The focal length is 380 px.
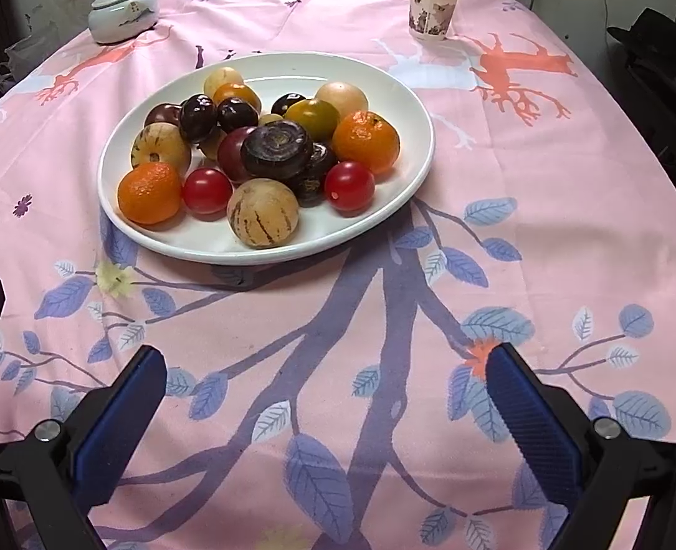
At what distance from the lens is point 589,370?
0.179 meters

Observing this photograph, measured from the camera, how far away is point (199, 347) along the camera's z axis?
0.658 feet

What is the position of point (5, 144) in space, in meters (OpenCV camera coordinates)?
(-0.417, -0.151, 0.323)

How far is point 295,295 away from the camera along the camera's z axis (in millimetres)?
222

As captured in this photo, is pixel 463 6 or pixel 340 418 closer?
pixel 340 418

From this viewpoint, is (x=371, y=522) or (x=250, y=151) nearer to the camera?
(x=371, y=522)

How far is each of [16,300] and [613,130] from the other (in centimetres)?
56.5

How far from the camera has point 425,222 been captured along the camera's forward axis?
0.817 ft

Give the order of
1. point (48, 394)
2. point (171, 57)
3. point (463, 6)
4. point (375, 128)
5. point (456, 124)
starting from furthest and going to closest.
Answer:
1. point (463, 6)
2. point (171, 57)
3. point (456, 124)
4. point (375, 128)
5. point (48, 394)

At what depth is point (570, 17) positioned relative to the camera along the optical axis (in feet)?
2.857

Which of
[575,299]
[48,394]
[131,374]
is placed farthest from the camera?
[575,299]

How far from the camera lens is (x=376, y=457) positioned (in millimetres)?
168

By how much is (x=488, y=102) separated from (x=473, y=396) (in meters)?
0.284

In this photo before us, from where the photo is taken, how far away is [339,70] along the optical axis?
0.325 m

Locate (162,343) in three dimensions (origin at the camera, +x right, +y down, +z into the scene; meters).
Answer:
(-0.099, 0.041, 0.200)

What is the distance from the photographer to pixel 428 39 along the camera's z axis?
42.1cm

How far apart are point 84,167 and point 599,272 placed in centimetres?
43.0

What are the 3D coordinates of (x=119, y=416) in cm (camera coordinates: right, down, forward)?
(-5.3, 3.6, 7.9)

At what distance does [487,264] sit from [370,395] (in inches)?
4.38

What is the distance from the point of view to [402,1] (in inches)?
20.41

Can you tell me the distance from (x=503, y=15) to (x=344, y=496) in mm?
689

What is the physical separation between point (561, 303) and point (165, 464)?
238mm
